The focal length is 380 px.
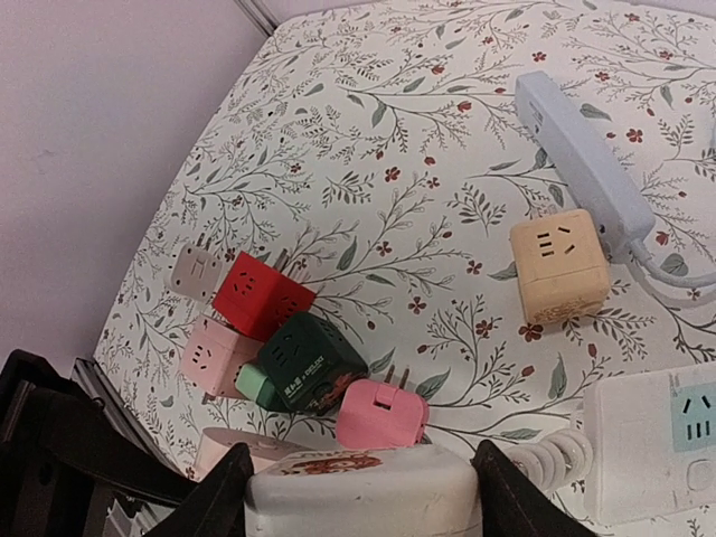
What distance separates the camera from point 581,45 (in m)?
0.32

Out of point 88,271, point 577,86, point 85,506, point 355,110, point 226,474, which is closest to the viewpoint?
point 226,474

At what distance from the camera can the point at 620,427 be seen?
0.15m

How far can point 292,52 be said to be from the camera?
0.56 m

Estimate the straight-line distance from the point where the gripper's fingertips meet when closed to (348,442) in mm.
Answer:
195

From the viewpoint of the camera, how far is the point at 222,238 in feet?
1.46

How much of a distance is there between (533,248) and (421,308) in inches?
4.31

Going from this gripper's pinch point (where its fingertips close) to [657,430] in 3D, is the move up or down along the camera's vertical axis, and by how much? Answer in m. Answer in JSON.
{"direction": "down", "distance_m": 0.030}

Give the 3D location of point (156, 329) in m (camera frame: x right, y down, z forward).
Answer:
(-0.266, 0.082, 0.448)

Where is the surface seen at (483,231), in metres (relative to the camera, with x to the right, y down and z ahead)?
(0.101, -0.029, 0.300)

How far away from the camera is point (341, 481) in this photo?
76 mm

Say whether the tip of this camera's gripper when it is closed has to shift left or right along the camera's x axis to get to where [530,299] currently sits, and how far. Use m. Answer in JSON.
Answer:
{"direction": "right", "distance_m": 0.102}

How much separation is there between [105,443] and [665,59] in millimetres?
509

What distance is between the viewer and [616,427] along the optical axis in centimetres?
15.0

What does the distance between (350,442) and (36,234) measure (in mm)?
548

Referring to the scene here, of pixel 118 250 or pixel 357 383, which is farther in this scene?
pixel 118 250

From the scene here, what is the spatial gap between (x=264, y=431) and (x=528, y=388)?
23.0 centimetres

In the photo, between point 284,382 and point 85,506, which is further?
point 284,382

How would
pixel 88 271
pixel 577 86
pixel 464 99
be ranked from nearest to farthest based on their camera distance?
pixel 577 86 → pixel 464 99 → pixel 88 271

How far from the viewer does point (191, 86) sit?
1.928 ft

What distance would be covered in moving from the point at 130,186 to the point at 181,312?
0.28 m

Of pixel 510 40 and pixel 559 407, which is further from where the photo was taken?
pixel 510 40

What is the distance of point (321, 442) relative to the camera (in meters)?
0.29

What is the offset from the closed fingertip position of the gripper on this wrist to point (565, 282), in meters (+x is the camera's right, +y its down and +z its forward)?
(0.121, -0.043, 0.110)

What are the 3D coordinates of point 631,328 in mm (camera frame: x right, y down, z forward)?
(192, 43, 220)

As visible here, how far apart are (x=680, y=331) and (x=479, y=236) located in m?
0.18

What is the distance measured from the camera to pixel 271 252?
399 mm
